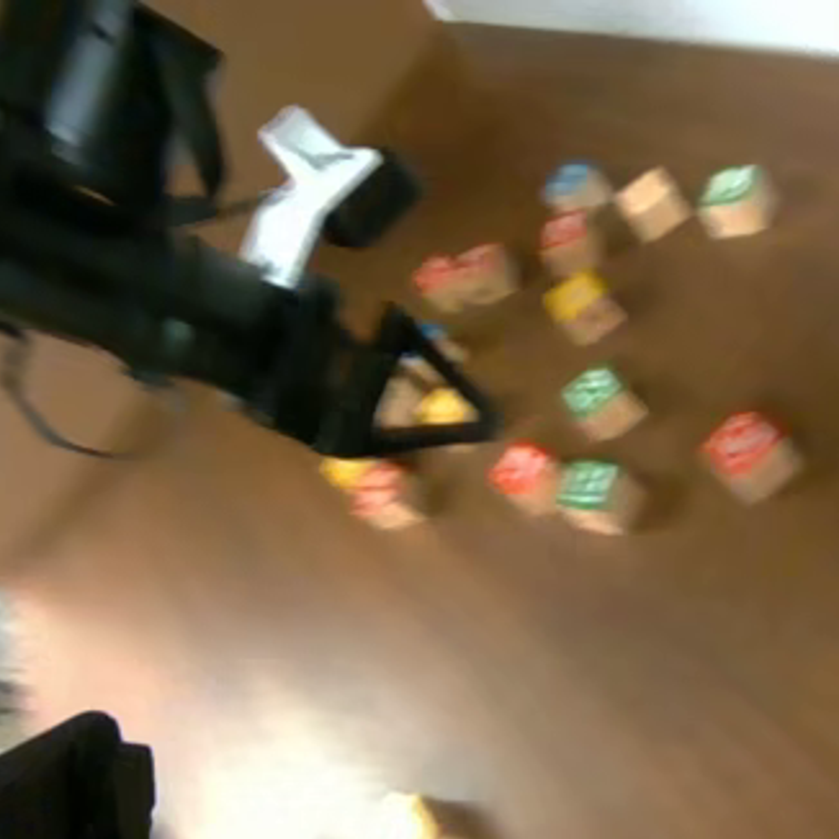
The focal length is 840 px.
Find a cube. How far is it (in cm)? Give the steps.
Location: (747, 449)
Edge pixels: (721, 425), (781, 485)
Apparent span = sqrt((781 - 721)^2 + (485 - 425)^2) = 85 px
Physical span ≈ 4.4 cm
Distance from the camera = focal length * physical span / apparent span = 840 * 4.4 / 85 = 43.5 cm
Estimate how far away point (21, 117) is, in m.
0.27
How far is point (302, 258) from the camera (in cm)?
35.0
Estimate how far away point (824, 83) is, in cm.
56.0
